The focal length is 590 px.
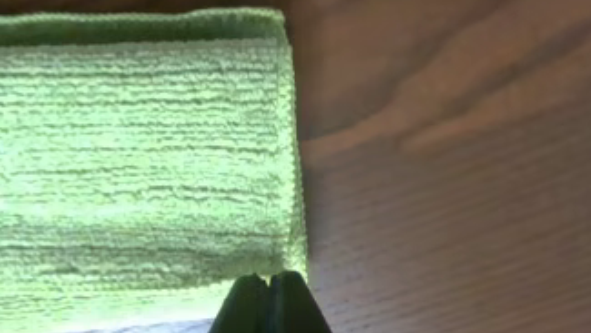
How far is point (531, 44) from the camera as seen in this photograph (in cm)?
20.1

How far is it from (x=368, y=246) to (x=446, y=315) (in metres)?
0.04

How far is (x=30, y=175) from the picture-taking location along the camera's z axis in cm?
18.8

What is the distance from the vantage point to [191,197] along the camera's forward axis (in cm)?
19.0

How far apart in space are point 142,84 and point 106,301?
74 millimetres

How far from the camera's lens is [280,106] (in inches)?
6.97

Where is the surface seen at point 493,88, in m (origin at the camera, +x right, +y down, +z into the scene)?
(0.067, -0.027, 0.203)

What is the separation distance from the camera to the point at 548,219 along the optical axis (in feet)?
0.70

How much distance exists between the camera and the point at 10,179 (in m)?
0.19

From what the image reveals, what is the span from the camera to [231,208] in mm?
190

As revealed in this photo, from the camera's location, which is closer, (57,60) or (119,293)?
(57,60)

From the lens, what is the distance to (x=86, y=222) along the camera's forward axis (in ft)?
0.64

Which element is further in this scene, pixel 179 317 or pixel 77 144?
pixel 179 317

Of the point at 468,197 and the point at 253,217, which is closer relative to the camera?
the point at 253,217

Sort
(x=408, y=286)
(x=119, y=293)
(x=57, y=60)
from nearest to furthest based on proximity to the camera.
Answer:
(x=57, y=60), (x=119, y=293), (x=408, y=286)

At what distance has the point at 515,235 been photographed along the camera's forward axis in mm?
214

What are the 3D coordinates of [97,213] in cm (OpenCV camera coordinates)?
(-6.6, 1.5, 19.4)

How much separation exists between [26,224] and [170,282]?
2.09 inches

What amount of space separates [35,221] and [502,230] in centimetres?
16.0

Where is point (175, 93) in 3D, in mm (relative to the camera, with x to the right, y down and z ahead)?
(-37, -22, 177)

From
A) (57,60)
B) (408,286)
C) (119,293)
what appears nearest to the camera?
(57,60)

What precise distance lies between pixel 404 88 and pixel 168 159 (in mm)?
83

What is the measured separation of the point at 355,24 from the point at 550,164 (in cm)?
8.3
